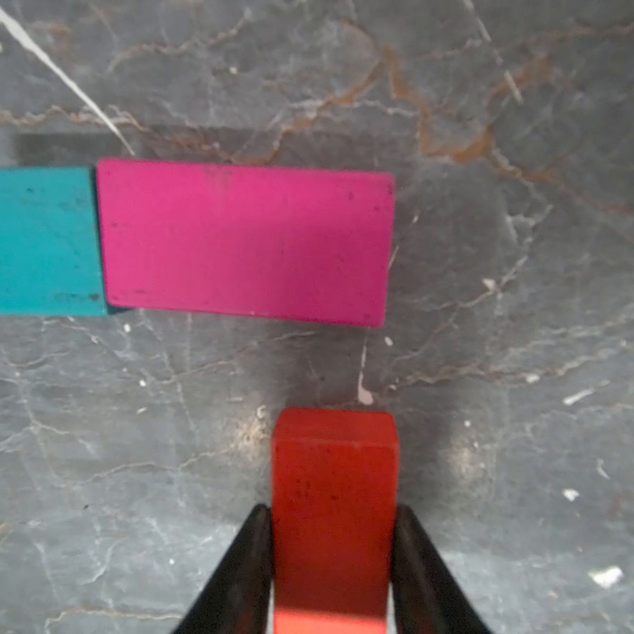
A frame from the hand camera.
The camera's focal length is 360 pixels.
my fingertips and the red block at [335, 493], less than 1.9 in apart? yes
